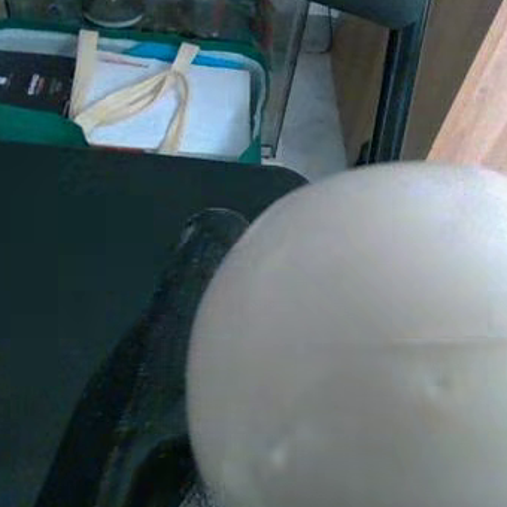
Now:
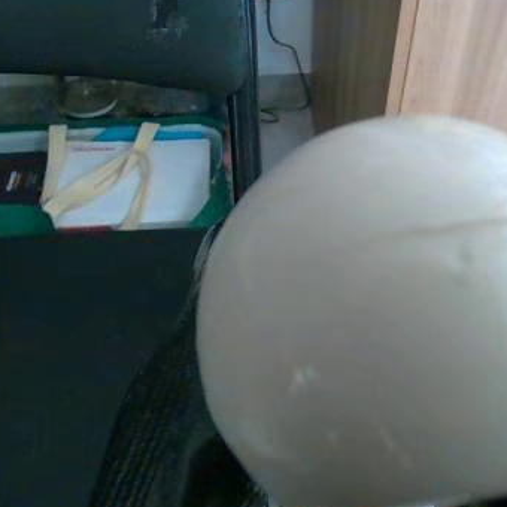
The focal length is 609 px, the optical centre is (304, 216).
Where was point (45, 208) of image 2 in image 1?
[76, 119]
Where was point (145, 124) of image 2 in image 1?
[185, 44]
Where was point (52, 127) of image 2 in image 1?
[82, 32]
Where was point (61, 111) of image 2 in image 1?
[83, 15]
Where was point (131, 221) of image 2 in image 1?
[168, 147]
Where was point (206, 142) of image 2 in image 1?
[246, 74]
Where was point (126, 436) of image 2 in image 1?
on the gripper
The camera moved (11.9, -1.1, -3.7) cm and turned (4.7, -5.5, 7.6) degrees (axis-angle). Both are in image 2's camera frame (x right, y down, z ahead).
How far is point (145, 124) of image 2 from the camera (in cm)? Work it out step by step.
Match in image 1: (185, 44)
Lens distortion: small
With the camera's turn undone = (185, 44) rotated by (-4.7, 5.5, -7.6) degrees = (229, 112)
Shift in x = 229 - 145 = 84 px
Pixels from centre = 229 - 304 = -75 px
Depth = (focal length * move right - pixels from centre * move ahead) / shift = (609 * 11.9 - (-75) * (-3.7)) / 84 = (7247.1 - 277.5) / 84 = 6969.6 / 84 = 83.0 cm
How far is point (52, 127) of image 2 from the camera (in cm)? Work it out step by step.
Match in image 1: (82, 32)
Lens distortion: small
With the camera's turn undone = (82, 32) rotated by (-4.7, 5.5, -7.6) degrees = (132, 115)
Shift in x = 132 - 52 = 80 px
Pixels from centre = 132 - 304 = -172 px
Depth = (focal length * move right - pixels from centre * move ahead) / shift = (609 * 11.9 - (-172) * (-3.7)) / 80 = (7247.1 - 636.4) / 80 = 6610.7 / 80 = 82.6 cm
